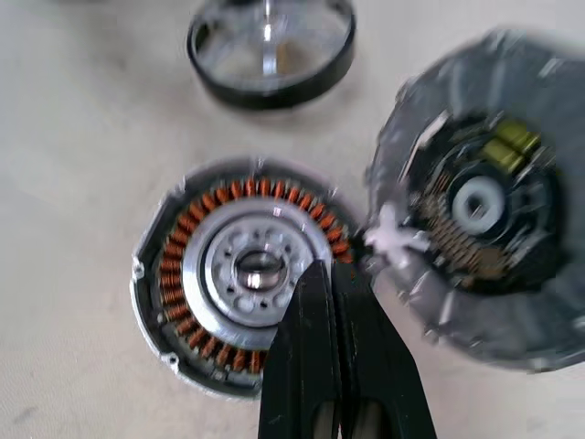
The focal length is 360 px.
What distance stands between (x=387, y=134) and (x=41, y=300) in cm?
15.0

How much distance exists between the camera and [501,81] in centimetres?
9.4

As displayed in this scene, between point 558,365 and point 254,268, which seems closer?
point 558,365

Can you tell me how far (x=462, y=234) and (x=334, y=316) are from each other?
0.060 metres

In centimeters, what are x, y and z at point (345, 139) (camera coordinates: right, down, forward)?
(2.9, -4.0, 19.1)

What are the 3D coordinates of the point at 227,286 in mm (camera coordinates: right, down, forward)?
(-24, 27, 136)

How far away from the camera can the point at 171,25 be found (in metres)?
0.195

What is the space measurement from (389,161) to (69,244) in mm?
135

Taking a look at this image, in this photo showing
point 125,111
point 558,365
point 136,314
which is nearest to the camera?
point 558,365

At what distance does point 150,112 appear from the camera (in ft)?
0.578

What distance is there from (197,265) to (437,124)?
9.7 centimetres

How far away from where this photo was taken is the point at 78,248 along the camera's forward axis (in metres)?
0.152

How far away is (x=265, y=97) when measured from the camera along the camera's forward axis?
158mm

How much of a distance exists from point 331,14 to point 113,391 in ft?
0.660

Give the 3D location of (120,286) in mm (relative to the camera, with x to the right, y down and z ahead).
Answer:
(-71, 30, 150)

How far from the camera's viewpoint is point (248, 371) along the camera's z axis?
0.131 meters

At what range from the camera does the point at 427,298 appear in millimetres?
121

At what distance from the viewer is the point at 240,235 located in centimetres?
14.2

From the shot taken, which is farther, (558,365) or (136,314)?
(136,314)

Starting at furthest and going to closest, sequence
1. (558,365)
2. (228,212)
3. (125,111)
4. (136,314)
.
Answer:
1. (125,111)
2. (228,212)
3. (136,314)
4. (558,365)

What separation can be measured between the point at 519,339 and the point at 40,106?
20.9 centimetres

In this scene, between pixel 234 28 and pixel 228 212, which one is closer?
pixel 228 212

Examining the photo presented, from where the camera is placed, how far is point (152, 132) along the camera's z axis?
17.3 cm
